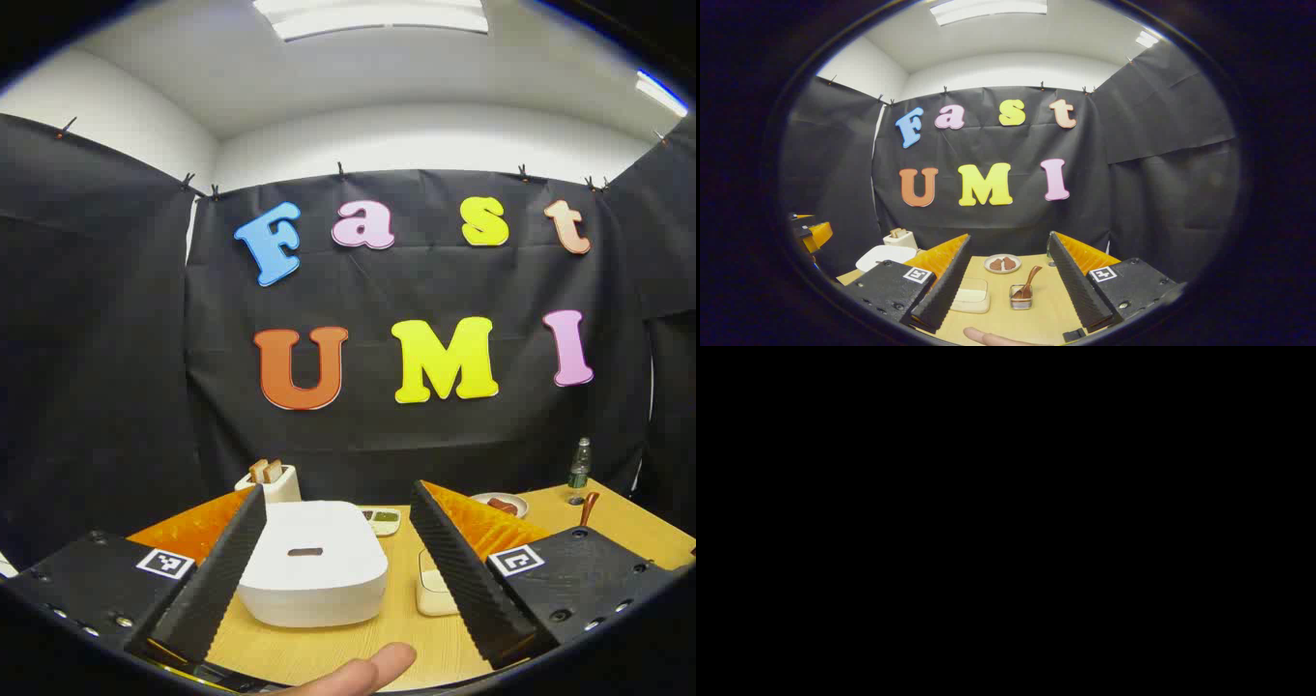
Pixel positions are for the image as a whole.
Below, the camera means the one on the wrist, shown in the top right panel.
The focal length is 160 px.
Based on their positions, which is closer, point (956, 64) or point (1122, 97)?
point (1122, 97)

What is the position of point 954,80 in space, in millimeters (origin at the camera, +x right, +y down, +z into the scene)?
(-593, -1177, 1295)

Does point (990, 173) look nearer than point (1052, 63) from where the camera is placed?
Yes

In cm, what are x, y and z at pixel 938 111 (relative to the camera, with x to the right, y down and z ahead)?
(-56.9, -57.7, 104.1)

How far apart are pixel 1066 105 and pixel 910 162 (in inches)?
53.13

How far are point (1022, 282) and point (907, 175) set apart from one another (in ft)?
3.514

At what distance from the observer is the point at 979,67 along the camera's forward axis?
4.391 feet

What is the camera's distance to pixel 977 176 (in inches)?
40.29

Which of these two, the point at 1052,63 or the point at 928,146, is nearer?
the point at 928,146

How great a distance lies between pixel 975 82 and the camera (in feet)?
4.039

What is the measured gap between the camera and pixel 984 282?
0.542m

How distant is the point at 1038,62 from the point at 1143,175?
71.80 inches

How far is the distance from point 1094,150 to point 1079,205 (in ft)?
1.593

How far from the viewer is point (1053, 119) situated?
1.100 metres

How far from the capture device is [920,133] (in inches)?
39.67

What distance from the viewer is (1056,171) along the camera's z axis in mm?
1010

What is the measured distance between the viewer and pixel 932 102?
104.5cm

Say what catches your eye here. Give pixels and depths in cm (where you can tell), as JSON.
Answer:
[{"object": "wooden spoon", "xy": [1030, 279], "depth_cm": 42.6}, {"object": "shallow rice container", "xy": [974, 294]}, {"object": "chopstick holder", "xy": [1022, 297]}]
